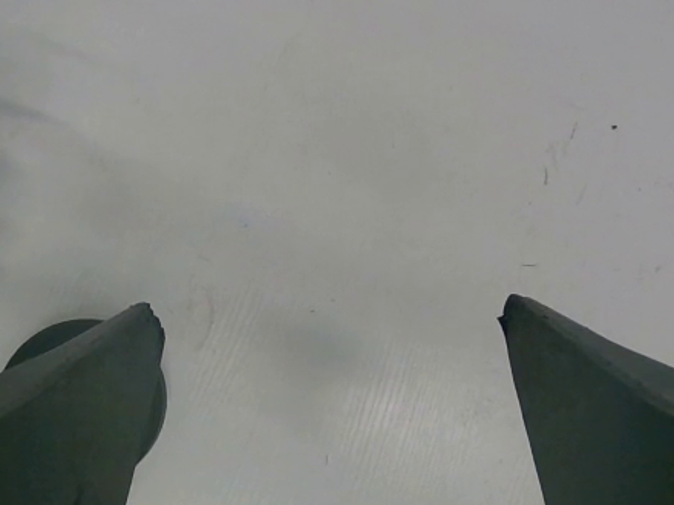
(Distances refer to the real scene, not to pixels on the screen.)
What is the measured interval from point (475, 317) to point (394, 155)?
133 mm

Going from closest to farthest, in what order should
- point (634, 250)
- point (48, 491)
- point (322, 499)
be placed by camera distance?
point (48, 491) → point (322, 499) → point (634, 250)

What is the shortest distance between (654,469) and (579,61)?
447 millimetres

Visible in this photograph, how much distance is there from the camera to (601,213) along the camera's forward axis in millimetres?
445

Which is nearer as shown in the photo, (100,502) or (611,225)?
(100,502)

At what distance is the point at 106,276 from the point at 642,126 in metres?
0.416

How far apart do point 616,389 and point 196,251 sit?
0.366 meters

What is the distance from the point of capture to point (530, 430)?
0.132m

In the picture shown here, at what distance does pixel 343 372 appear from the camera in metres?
0.419

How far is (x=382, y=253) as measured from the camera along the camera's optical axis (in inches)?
17.04

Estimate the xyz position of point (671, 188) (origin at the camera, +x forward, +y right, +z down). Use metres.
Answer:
(0.450, 0.255, -0.048)

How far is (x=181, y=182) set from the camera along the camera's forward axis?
434mm

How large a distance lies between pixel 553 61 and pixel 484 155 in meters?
0.096

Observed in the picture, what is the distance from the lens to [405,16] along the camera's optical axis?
1.514ft

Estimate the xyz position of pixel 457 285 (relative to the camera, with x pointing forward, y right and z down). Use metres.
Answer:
(0.432, 0.087, 0.024)

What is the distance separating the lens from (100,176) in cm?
43.2

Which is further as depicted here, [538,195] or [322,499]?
[538,195]

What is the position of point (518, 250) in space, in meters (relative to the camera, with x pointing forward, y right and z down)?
(0.438, 0.133, -0.002)

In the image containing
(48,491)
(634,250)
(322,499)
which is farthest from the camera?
(634,250)

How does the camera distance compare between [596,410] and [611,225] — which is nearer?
[596,410]

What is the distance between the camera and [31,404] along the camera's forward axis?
0.088 m

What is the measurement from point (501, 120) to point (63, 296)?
345 mm

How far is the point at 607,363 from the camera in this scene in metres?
0.098
